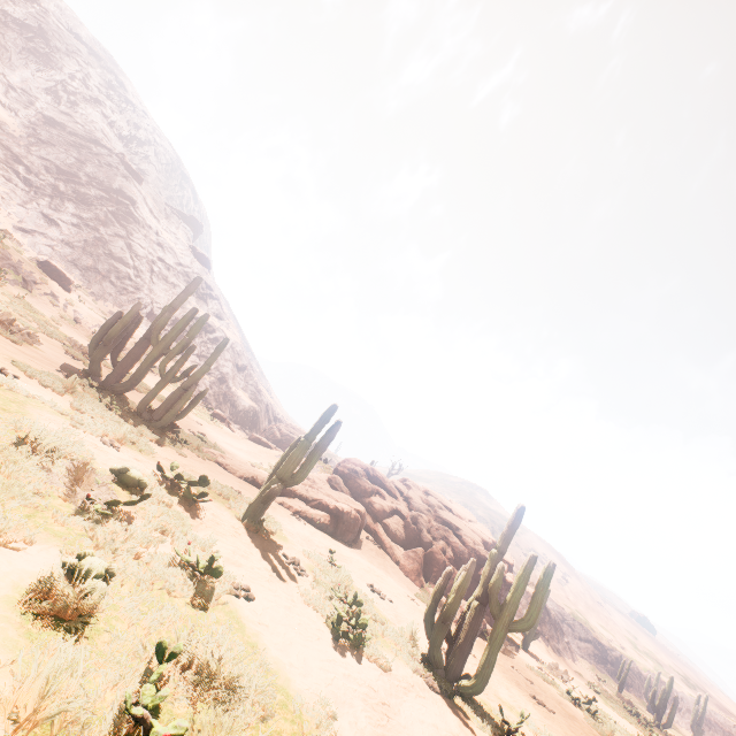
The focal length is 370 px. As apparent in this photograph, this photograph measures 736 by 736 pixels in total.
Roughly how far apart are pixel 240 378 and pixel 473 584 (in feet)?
131

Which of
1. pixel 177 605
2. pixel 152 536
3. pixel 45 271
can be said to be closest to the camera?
pixel 177 605

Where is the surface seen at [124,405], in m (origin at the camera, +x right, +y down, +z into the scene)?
(-8.05, 1.24, 12.18)

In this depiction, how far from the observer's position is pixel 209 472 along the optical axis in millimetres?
11484

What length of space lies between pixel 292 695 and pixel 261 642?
0.79m

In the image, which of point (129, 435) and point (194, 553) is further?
point (129, 435)

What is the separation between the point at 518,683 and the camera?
11031mm

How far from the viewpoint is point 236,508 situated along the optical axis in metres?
8.98

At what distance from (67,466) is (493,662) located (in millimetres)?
8076

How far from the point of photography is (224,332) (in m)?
50.8

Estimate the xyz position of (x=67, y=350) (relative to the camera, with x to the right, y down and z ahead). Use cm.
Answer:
(-1330, -79, 1628)

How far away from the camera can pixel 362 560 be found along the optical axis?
14.0m

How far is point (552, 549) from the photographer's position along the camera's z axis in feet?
254

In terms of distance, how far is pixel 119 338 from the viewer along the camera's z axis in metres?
13.6

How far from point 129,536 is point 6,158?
50.6 metres

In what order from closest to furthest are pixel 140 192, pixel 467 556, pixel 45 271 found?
pixel 467 556 < pixel 45 271 < pixel 140 192

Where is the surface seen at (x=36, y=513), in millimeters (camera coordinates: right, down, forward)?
(-3627, 1591, 4023)

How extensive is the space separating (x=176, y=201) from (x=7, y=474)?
83.6 meters

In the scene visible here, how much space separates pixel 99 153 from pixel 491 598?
2634 inches

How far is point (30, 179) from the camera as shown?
37031 mm

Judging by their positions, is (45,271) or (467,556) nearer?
(467,556)

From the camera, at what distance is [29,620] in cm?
274

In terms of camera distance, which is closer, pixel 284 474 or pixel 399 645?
pixel 399 645
